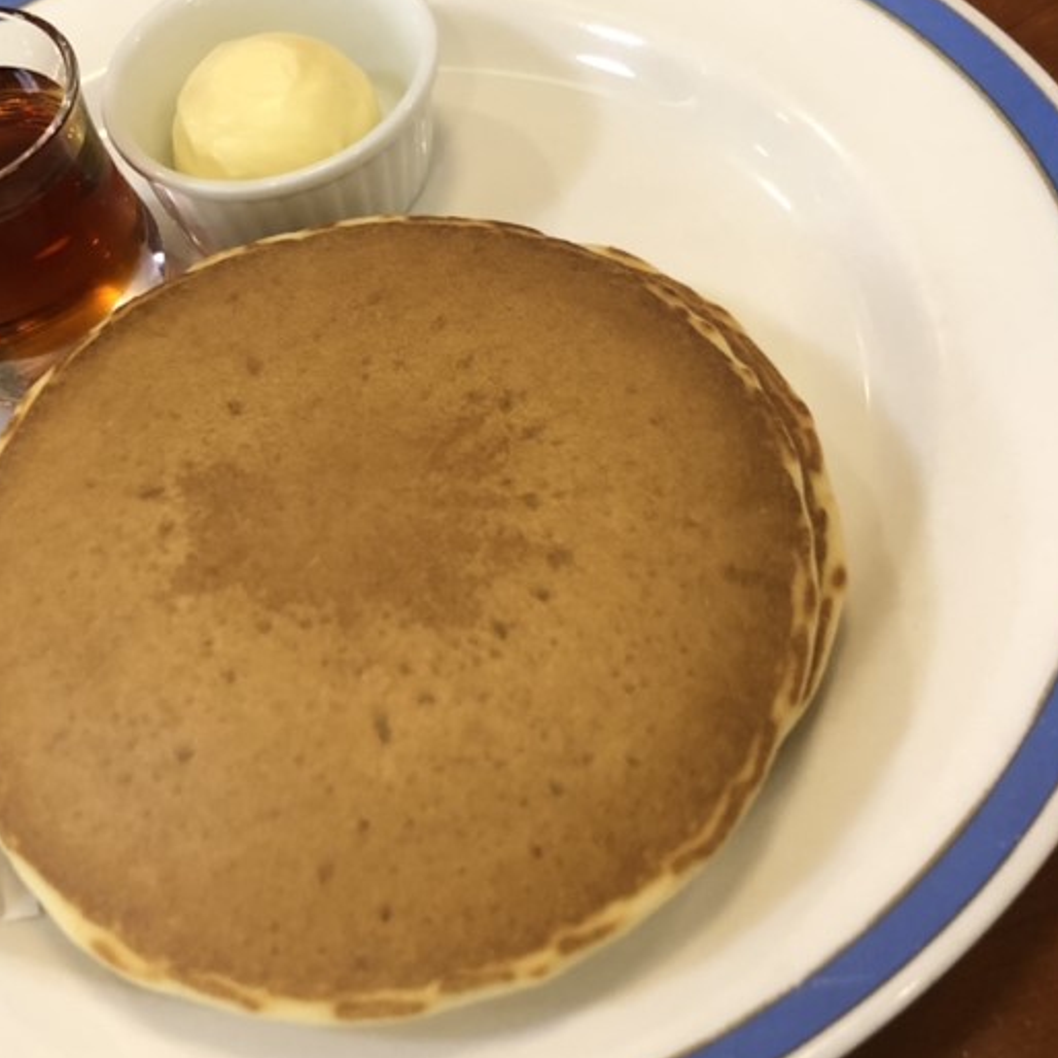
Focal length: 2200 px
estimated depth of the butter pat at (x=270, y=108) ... 0.388 meters
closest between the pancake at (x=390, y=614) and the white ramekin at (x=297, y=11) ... The pancake
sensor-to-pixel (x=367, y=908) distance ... 0.310 meters
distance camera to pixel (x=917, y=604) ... 0.335 meters
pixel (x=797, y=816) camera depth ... 0.324 meters
